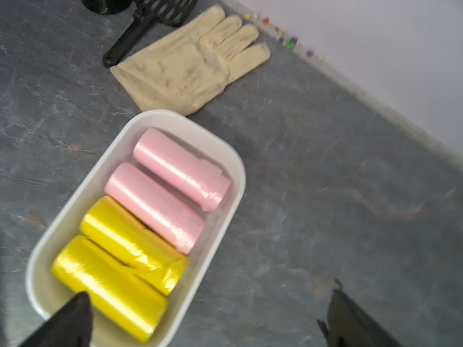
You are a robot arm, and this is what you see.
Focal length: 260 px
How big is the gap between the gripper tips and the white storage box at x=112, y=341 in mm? Approximately 229 mm
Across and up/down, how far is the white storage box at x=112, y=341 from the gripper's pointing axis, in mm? Left 98 mm, then down 183 mm
